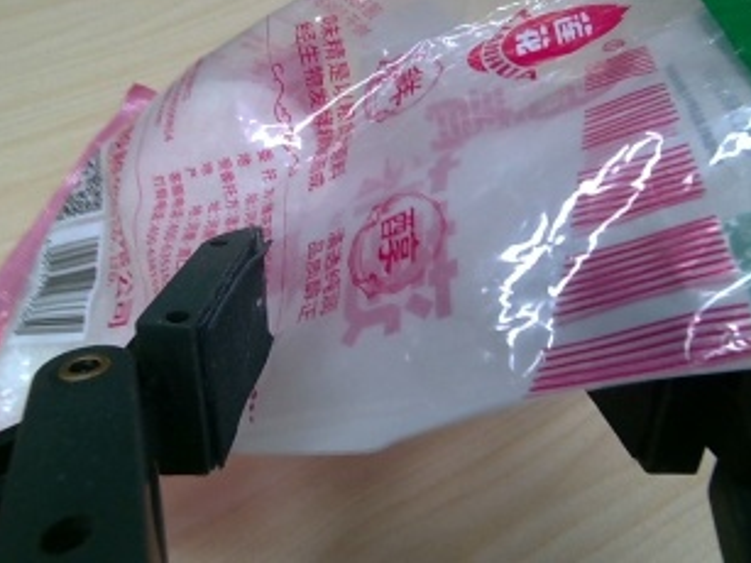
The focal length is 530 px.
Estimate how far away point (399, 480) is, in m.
0.137
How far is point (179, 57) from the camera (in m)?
0.255
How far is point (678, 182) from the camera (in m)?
0.067
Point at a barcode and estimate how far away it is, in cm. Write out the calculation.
Pixel: (59, 299)
Edge pixels: (49, 334), (72, 241)
Span in pixels = √((72 - 49)² + (334 - 241)²) = 96 px
True span ≈ 2.9 cm
Distance = focal length × true span / span in pixels = 530 × 2.9 / 96 = 16.0 cm
